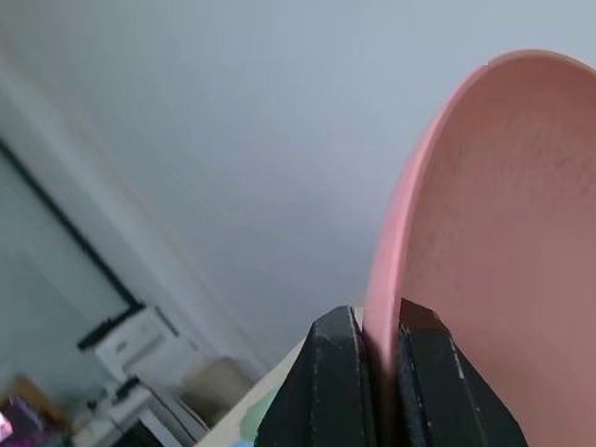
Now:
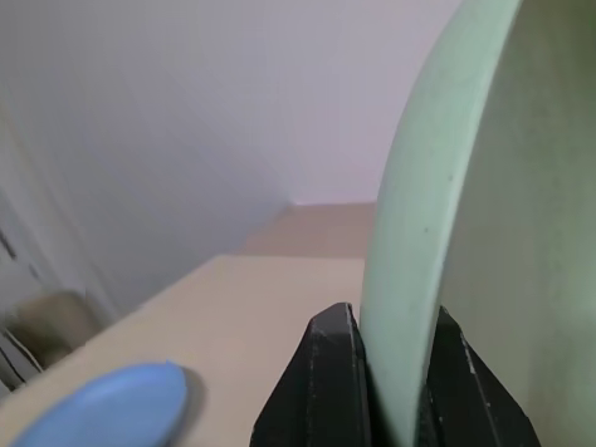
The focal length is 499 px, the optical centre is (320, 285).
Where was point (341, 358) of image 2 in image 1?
on the gripper
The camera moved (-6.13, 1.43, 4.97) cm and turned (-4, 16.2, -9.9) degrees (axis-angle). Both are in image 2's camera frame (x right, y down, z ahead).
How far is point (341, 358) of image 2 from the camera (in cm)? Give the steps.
Match in image 1: it moves with the camera, so can't triangulate
Depth by eye ≈ 6.8 cm
